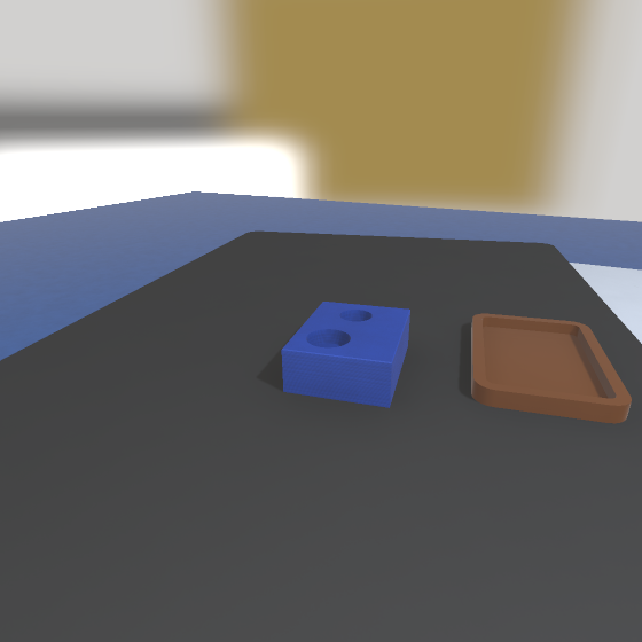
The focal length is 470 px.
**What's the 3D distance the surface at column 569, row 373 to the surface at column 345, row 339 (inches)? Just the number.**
5

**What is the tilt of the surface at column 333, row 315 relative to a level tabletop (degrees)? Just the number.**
0

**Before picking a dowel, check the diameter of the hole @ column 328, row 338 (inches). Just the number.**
1

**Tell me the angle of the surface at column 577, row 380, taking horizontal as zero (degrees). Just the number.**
0

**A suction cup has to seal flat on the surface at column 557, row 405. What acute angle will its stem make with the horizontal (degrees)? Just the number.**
1

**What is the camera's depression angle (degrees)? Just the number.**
22

